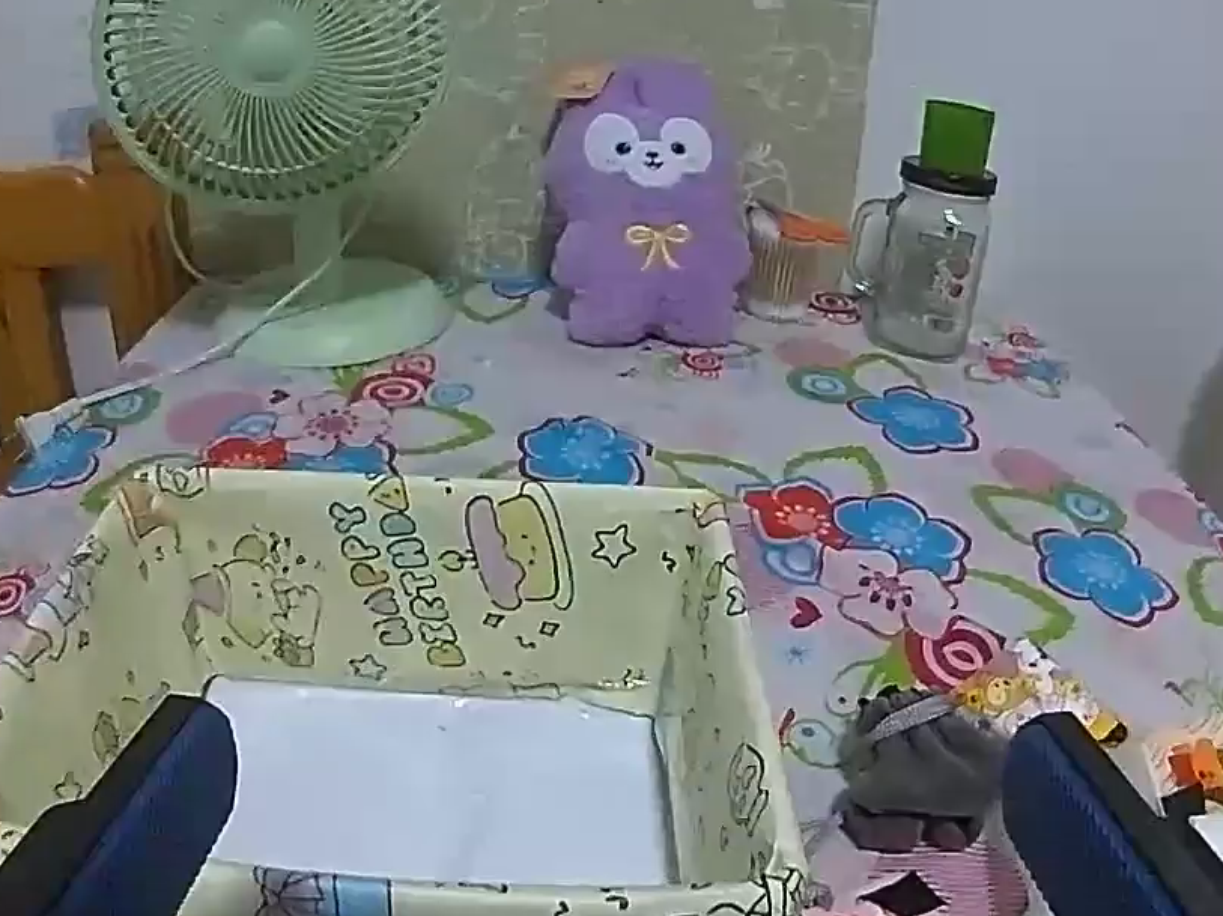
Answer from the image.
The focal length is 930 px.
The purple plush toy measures 5.1 inches across.
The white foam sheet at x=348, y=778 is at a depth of 11.5 inches.
